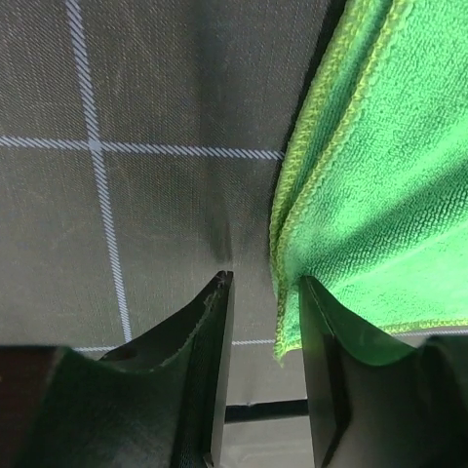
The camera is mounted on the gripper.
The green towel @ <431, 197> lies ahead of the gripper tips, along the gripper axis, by 1.3 cm.
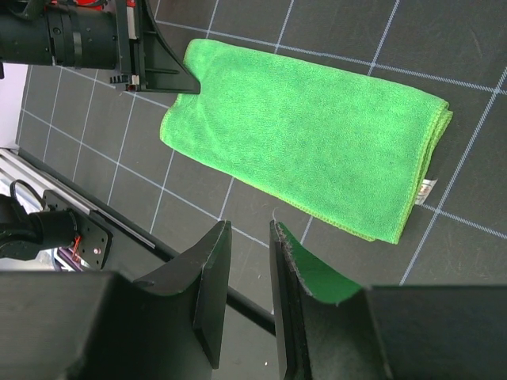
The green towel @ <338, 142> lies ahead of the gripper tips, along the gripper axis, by 14.5 cm.
